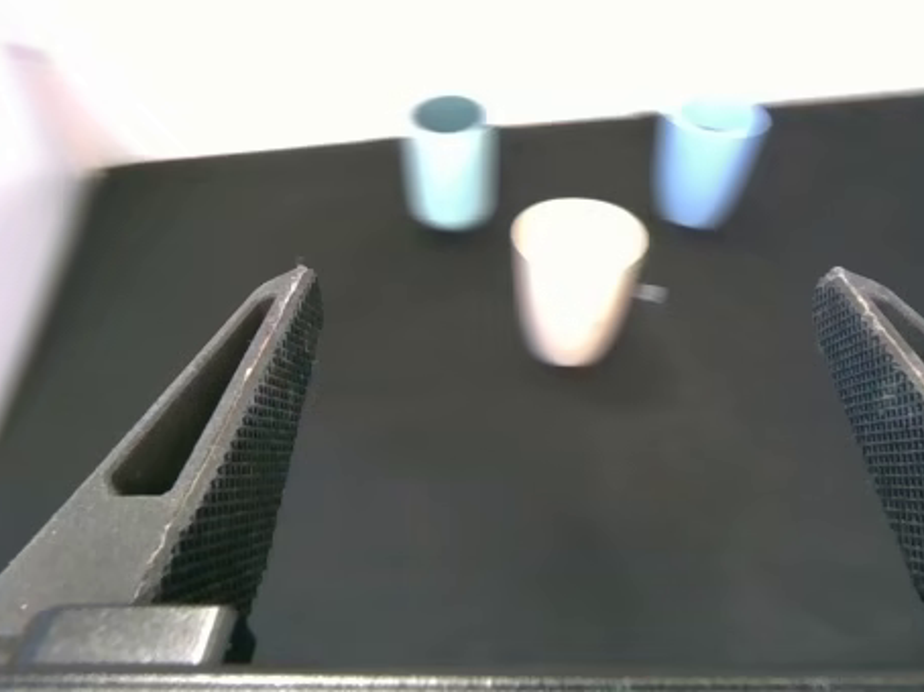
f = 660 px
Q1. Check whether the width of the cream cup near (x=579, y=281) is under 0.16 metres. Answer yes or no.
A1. yes

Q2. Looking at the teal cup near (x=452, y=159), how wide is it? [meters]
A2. roughly 0.078 metres

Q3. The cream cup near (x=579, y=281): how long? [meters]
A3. roughly 0.117 metres

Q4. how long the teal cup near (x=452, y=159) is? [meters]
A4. roughly 0.116 metres

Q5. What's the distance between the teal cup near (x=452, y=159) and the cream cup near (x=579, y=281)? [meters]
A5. roughly 0.186 metres

